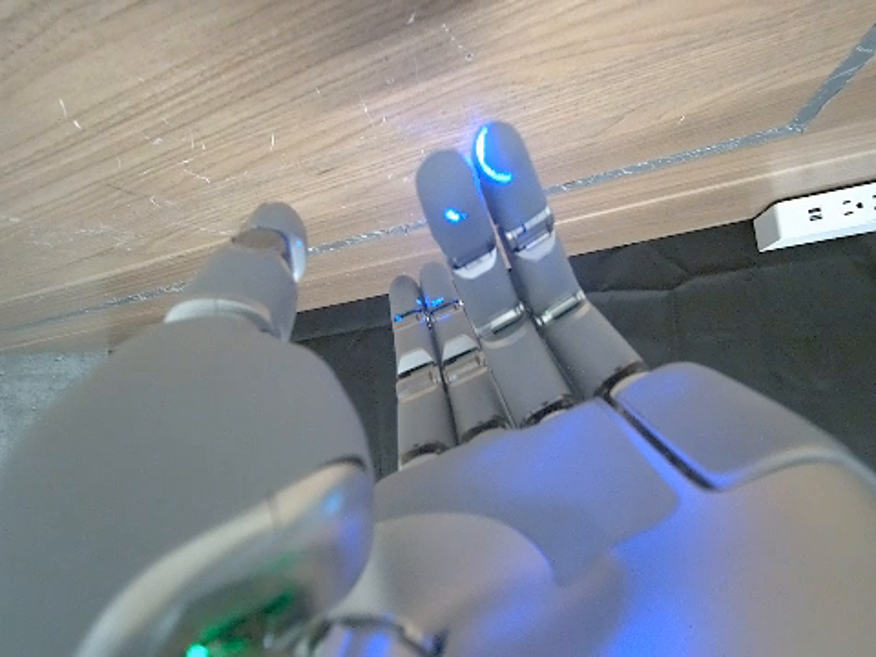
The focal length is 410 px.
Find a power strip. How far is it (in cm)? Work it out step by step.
Position in the image: (862, 208)
Edge pixels: (830, 192), (838, 235)
Apparent size = √((838 − 830)² + (235 − 192)²) = 44 px
True size ≈ 4.9 cm
Distance from the camera = focal length × true size ÷ apparent size = 410 × 4.9 ÷ 44 = 45.7 cm
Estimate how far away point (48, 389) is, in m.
0.84
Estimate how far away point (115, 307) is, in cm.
56.4
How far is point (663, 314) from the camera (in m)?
0.59
